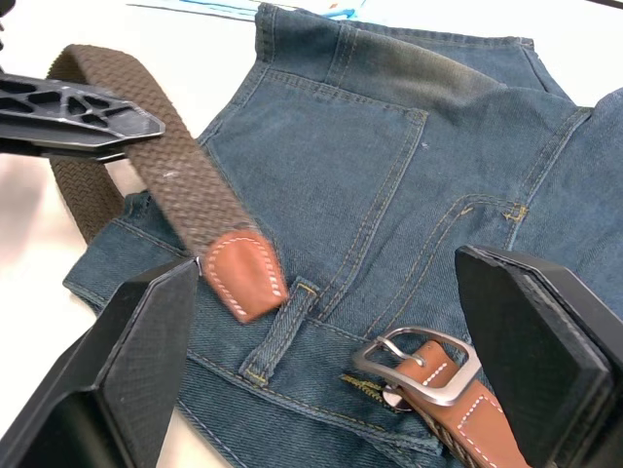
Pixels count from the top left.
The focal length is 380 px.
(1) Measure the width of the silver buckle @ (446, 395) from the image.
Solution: 0.043 metres
